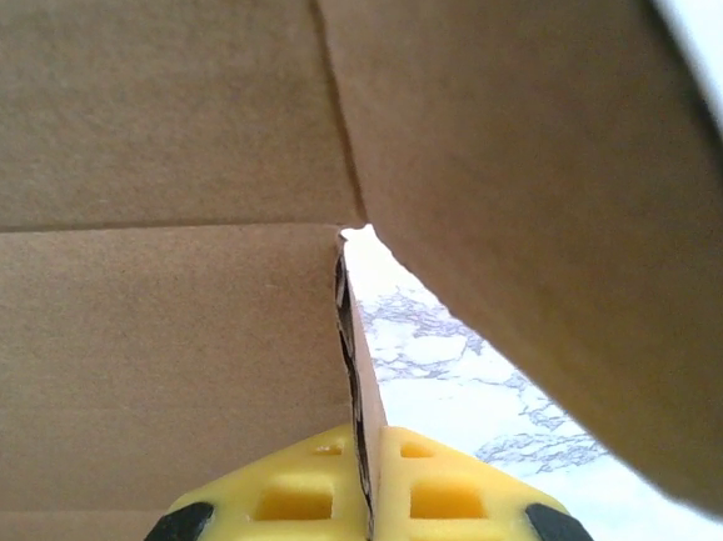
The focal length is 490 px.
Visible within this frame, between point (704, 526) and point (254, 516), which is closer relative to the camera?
point (254, 516)

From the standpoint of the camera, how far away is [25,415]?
0.418 feet

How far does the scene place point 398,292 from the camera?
0.357 meters

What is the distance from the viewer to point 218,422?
4.75 inches

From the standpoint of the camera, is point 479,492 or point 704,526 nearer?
point 479,492

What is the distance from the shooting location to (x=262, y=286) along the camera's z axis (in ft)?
0.298

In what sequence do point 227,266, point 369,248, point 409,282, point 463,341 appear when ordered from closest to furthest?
point 227,266, point 463,341, point 409,282, point 369,248

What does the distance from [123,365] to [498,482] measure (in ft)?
0.273

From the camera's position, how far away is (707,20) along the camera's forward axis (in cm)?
36.7

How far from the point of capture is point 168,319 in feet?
0.324

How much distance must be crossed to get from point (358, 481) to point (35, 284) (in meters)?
0.073

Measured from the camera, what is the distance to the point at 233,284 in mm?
91

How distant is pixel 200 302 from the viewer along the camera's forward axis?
0.095m

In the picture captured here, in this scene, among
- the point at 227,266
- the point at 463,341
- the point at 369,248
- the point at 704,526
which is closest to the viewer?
the point at 227,266

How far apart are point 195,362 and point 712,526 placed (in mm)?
235

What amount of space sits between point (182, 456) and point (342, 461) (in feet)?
0.248

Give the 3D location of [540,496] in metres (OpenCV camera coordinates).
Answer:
(0.024, 0.030, 0.066)

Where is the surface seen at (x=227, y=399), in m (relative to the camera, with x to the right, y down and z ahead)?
(-0.031, 0.030, 0.114)

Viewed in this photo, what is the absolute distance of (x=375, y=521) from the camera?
0.198 feet

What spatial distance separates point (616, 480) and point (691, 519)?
0.031 meters

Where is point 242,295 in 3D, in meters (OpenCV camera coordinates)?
(-0.022, 0.005, 0.093)

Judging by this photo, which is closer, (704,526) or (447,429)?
(704,526)

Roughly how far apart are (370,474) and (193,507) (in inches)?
0.93
